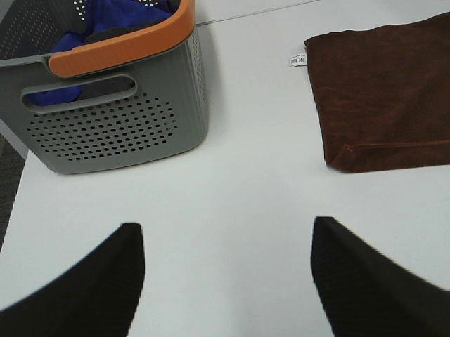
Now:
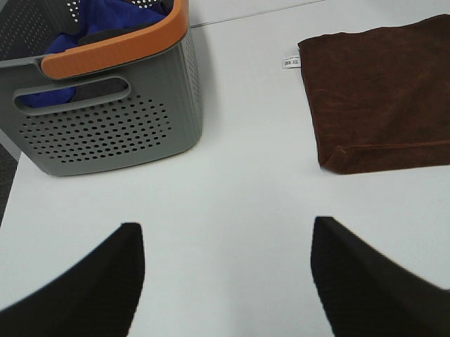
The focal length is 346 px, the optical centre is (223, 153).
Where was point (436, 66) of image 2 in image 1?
[444, 64]
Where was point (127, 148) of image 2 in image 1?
[133, 146]
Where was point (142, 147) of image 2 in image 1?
[148, 146]
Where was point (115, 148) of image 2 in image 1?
[121, 146]
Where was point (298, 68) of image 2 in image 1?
[304, 66]
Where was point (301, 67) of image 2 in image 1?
[307, 65]
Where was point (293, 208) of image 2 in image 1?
[299, 207]
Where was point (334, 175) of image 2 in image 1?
[340, 174]
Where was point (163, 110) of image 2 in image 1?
[169, 108]
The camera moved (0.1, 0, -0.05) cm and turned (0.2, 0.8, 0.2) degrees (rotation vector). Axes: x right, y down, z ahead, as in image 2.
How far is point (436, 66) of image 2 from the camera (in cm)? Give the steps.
Match in image 1: (444, 64)
Lens distortion: small
With the camera's turn undone = (444, 64) rotated by (-0.2, -0.8, -0.2) degrees = (437, 65)
Disparity in x = 437 − 436 = 1 px, too small to triangulate
Estimated depth ≈ 53.0 cm
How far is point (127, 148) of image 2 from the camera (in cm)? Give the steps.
Match in image 1: (133, 146)
Lens distortion: small
With the camera's turn undone = (133, 146) rotated by (-0.2, -0.8, -0.2) degrees = (128, 148)
Disparity in x = 128 − 127 = 1 px, too small to triangulate
Estimated depth ≈ 44.6 cm
